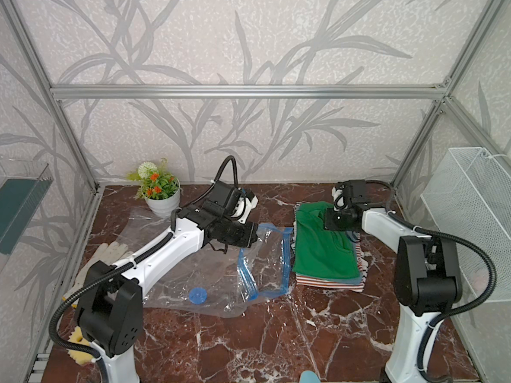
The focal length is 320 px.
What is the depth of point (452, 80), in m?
0.924
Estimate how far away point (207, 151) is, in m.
1.163
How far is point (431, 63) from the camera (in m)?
0.918
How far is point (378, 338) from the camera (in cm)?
86.4
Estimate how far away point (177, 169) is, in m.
1.227
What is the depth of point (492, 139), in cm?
82.6
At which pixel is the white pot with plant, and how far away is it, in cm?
(160, 191), 101.2 cm
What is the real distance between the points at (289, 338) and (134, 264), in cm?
54.4
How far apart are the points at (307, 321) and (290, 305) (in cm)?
6.3
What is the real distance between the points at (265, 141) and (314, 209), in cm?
29.9
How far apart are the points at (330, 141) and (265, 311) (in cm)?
63.7
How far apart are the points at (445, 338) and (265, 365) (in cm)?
49.9
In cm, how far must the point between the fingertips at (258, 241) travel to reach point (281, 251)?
13.6
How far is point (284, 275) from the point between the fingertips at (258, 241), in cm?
16.8
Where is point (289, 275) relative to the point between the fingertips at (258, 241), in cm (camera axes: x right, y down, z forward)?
10.0, 10.9, 8.3
